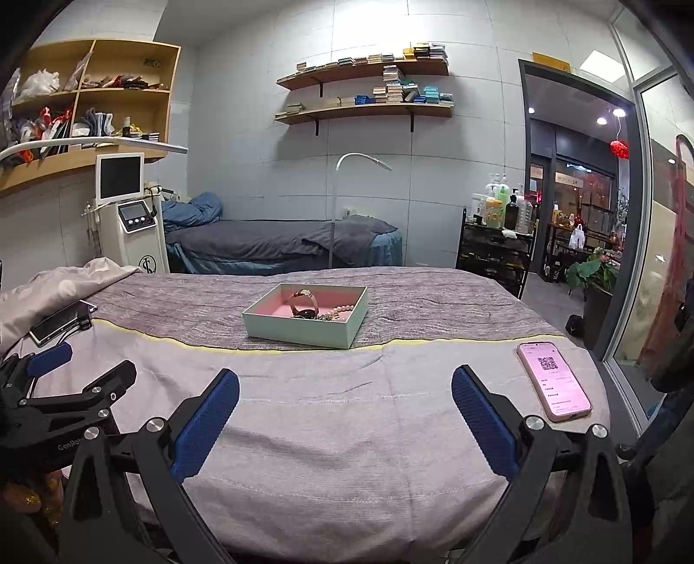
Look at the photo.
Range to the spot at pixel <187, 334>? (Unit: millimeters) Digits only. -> 459
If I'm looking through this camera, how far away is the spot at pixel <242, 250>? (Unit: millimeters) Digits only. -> 1315
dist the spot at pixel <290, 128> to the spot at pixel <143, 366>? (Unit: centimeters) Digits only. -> 194.0
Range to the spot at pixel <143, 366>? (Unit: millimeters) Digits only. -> 339
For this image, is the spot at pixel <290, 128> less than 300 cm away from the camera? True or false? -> True.
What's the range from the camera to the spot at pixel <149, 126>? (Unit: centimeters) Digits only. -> 115.9
